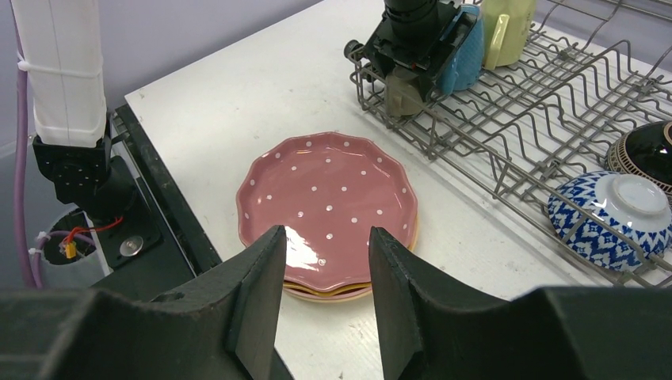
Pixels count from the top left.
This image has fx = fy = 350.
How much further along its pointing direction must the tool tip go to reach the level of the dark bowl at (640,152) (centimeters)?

19.8 cm.

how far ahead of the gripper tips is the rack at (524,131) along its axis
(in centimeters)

29.5 cm.

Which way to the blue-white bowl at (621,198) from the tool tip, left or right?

Right.

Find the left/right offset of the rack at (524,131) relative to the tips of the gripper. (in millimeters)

Right: 276 mm.

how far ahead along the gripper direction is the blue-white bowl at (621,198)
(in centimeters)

12.2 cm.

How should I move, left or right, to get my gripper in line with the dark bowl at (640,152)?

Right.

